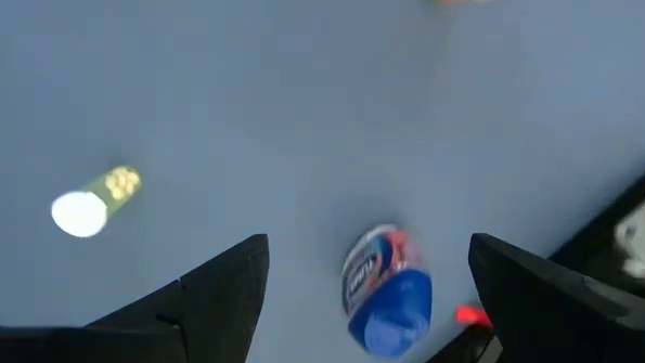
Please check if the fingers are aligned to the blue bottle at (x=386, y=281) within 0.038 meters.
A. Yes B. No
B

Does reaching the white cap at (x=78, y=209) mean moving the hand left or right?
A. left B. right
A

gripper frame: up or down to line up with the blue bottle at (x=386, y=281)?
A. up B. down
B

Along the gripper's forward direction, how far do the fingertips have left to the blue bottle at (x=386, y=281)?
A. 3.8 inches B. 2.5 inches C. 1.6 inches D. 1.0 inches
A

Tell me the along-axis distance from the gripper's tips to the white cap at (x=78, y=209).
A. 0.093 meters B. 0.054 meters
A

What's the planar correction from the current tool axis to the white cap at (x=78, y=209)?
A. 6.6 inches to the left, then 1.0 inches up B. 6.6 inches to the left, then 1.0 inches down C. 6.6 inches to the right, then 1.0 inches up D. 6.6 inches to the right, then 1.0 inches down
B

